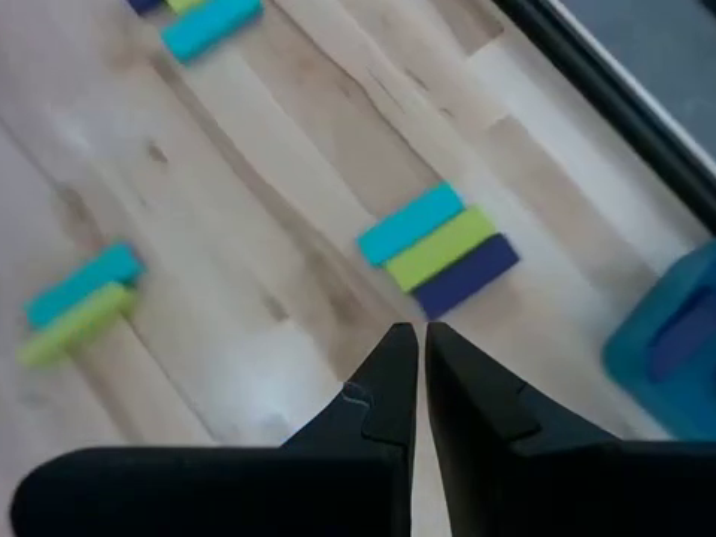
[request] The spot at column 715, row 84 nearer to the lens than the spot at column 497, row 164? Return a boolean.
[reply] false
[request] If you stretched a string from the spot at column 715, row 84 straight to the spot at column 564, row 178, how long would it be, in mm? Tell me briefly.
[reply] About 1307 mm apart.
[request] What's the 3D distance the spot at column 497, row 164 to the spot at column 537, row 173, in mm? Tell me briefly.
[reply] Just about 30 mm.
